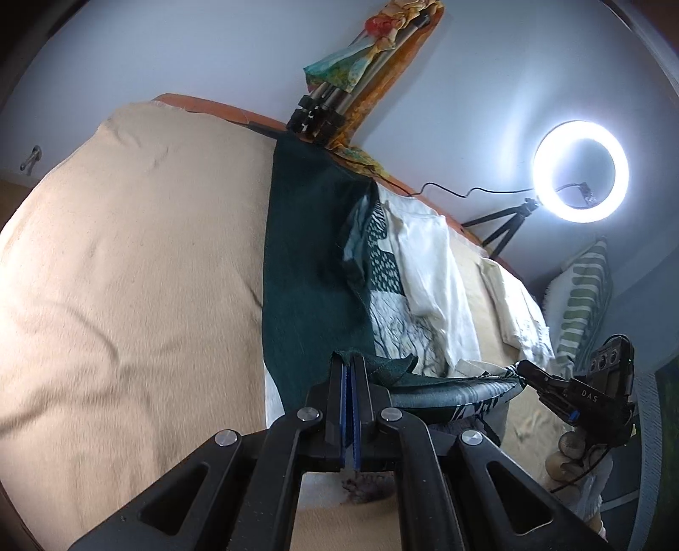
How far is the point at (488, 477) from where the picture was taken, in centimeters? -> 4.5 centimeters
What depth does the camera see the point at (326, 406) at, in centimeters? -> 8.3 centimeters
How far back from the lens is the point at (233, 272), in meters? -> 0.193 meters
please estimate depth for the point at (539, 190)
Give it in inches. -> 16.8 inches
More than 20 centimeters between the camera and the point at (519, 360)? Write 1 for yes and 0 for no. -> 1
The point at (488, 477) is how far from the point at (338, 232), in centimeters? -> 26.5 centimeters
